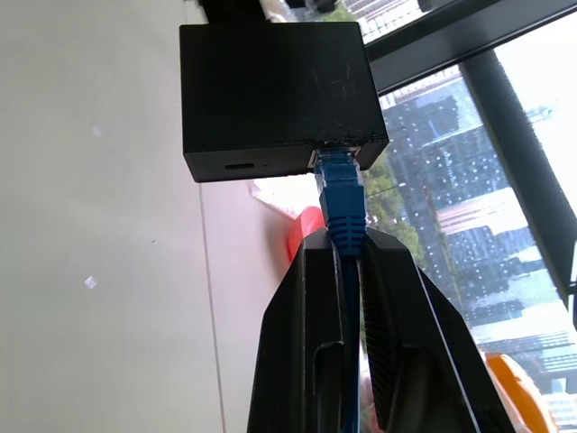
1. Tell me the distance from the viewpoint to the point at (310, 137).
Looks like 101 mm.
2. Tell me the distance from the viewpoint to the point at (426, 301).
Looks like 65 mm.
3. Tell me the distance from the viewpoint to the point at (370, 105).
Looks like 107 mm.
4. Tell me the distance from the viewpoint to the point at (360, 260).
Looks like 87 mm.
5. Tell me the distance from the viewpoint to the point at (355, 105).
Looks like 106 mm.
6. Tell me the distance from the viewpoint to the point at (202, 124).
Looks like 100 mm.
